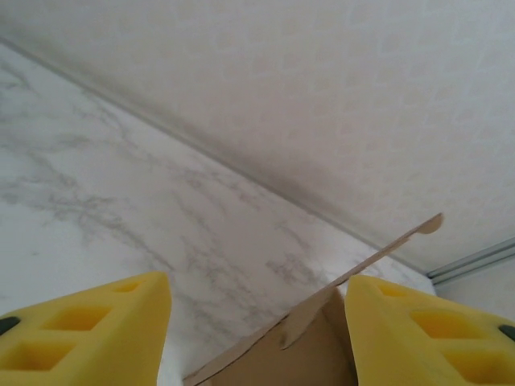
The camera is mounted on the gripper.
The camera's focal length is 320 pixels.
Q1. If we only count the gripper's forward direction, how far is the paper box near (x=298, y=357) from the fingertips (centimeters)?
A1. 21.6

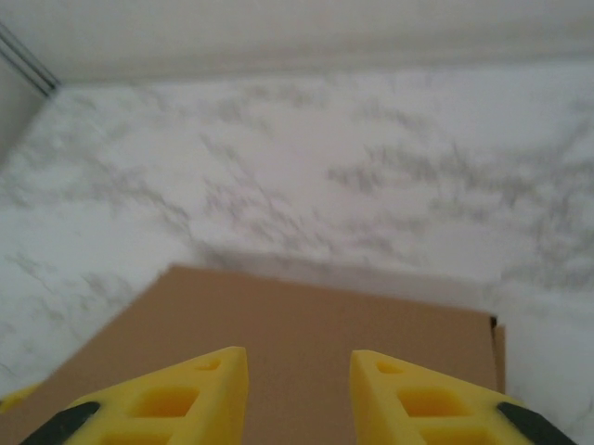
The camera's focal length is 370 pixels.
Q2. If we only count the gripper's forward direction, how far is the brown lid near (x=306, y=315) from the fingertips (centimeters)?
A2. 16.4

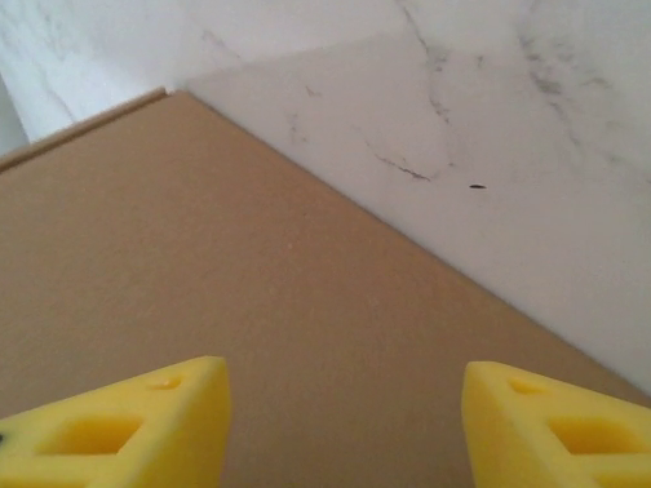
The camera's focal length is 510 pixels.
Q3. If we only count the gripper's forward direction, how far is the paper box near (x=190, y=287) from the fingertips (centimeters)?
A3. 4.8

